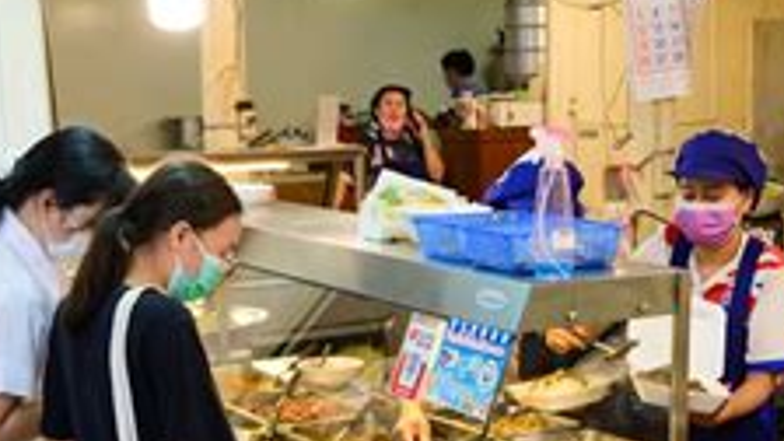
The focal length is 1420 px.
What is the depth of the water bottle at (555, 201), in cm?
269.3
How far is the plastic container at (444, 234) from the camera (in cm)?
284.0
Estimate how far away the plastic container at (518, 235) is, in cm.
268.2
